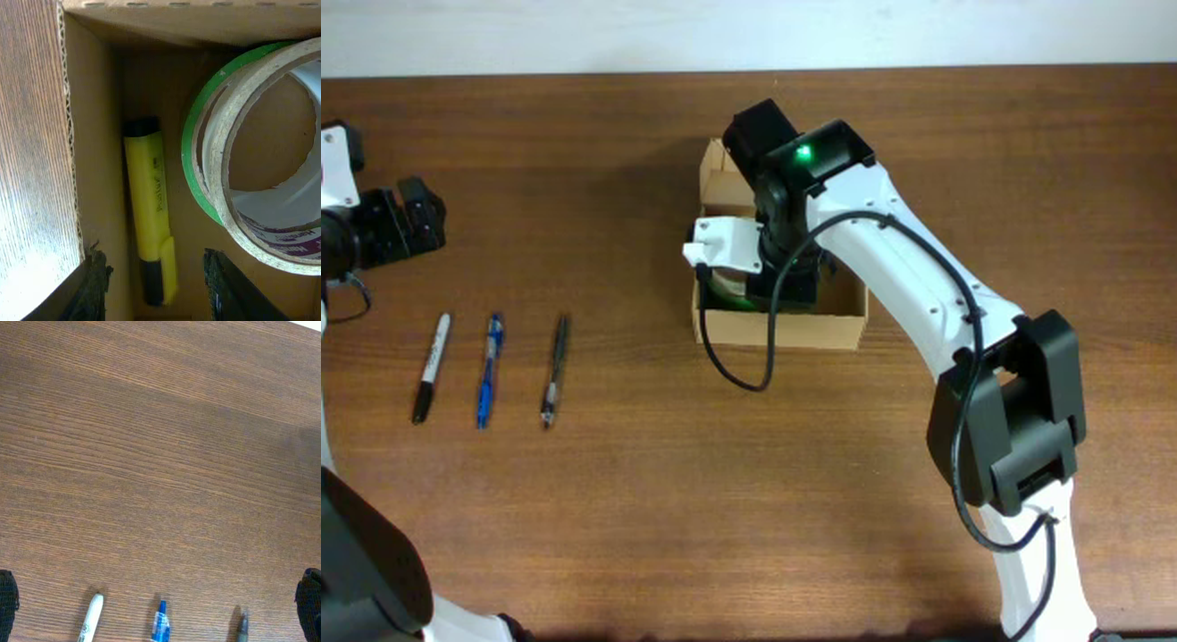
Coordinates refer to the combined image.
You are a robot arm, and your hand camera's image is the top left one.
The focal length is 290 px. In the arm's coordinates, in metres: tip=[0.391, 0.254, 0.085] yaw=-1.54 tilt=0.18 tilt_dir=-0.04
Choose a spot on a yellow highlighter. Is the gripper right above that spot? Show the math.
Yellow highlighter: pixel (150, 205)
Going straight down, the gripper lands at: (157, 185)
Offset right in the picture ~ -0.004 m
Offset up in the picture ~ -0.012 m
Picture right, in the arm's axes = (cos(yaw), sin(yaw)) = (cos(-1.54), sin(-1.54)) = (0.031, -1.000)
Picture up, in the arm's axes = (-sin(yaw), cos(yaw)) = (1.000, 0.031)
Move = offset right * picture right + offset up * picture up = -0.004 * (0.031, -1.000) + (-0.012) * (1.000, 0.031) = (-0.012, 0.004) m
Target = tip + move = (0.391, 0.254) + (-0.012, 0.004) = (0.379, 0.258) m
Length of the move = sqrt((-0.012)**2 + 0.004**2) = 0.013 m
Lined up (within 0.02 m)? 0.013 < 0.02, so yes
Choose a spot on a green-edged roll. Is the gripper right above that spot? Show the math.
Green-edged roll: pixel (190, 152)
Going straight down, the gripper lands at: (157, 185)
Offset right in the picture ~ 0.016 m
Offset up in the picture ~ 0.026 m
Picture right, in the arm's axes = (cos(yaw), sin(yaw)) = (cos(-1.54), sin(-1.54)) = (0.031, -1.000)
Picture up, in the arm's axes = (-sin(yaw), cos(yaw)) = (1.000, 0.031)
Move = offset right * picture right + offset up * picture up = 0.016 * (0.031, -1.000) + 0.026 * (1.000, 0.031) = (0.026, -0.015) m
Target = tip + move = (0.391, 0.254) + (0.026, -0.015) = (0.417, 0.239) m
Length of the move = sqrt(0.026**2 + (-0.015)**2) = 0.030 m
Lined up (within 0.02 m)? 0.030 >= 0.02, so no
